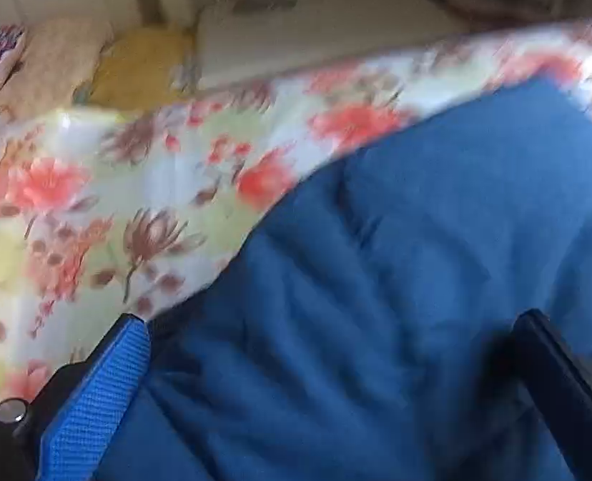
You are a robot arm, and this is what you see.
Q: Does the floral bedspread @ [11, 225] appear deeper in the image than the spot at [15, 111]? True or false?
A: false
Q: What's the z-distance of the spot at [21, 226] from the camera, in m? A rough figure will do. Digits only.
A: 0.33
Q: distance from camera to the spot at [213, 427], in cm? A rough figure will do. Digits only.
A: 12
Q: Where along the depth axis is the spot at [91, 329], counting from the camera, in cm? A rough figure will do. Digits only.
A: 28
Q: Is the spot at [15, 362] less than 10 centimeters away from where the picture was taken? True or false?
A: false
